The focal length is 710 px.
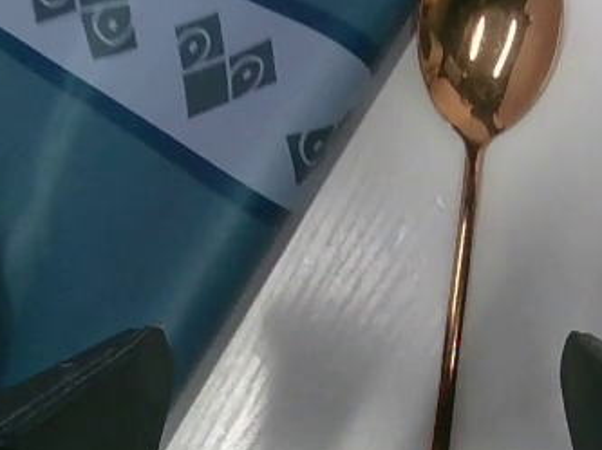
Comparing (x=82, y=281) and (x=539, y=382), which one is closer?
(x=539, y=382)

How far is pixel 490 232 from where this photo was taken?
0.199 meters

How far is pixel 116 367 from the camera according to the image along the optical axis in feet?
0.410

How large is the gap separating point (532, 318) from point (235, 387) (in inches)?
3.48

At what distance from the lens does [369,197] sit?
0.677ft

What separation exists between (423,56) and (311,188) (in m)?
0.049

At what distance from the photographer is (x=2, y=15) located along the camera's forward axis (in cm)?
23.2

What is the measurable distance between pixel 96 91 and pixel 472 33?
11.2cm

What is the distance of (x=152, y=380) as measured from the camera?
5.60 inches

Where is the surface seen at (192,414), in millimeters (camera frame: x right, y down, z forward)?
(-32, 56, 211)

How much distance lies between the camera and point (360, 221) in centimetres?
20.6

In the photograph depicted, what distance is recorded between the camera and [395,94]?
20.8 centimetres

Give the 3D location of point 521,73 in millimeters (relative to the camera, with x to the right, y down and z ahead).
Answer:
(60, -41, 188)

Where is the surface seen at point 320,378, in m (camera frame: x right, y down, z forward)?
(0.006, 0.045, 0.205)

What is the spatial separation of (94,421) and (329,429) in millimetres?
100

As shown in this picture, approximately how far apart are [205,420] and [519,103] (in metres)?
0.129

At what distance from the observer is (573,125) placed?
7.74 inches

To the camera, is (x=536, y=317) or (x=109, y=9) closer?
(x=536, y=317)

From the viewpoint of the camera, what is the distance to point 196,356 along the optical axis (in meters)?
0.202

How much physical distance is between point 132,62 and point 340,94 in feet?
0.217

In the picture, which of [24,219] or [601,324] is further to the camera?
[24,219]
